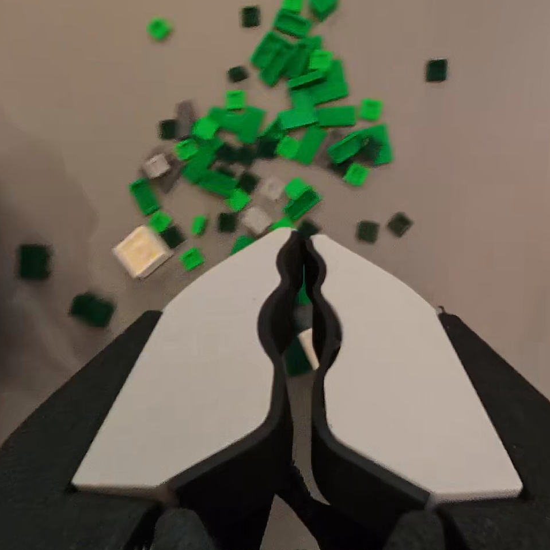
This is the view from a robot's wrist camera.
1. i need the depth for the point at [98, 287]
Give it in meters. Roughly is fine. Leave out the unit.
0.22
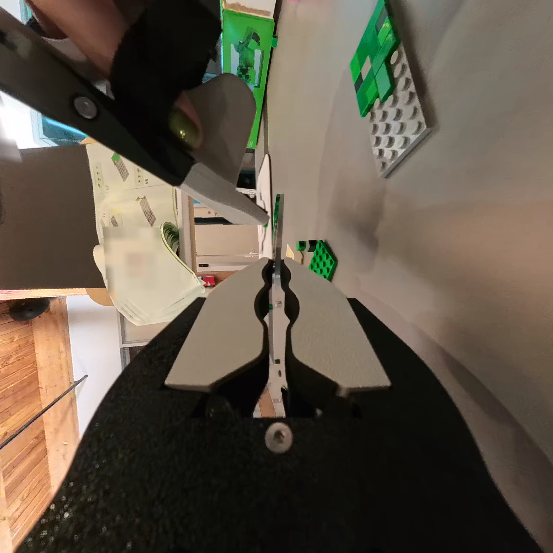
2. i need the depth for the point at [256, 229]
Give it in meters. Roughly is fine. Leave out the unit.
3.95
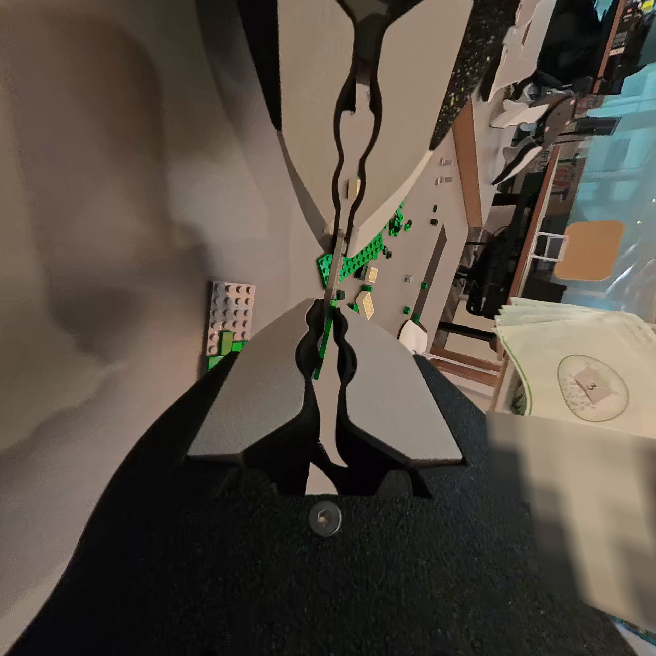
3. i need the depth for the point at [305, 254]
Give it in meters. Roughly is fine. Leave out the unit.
0.23
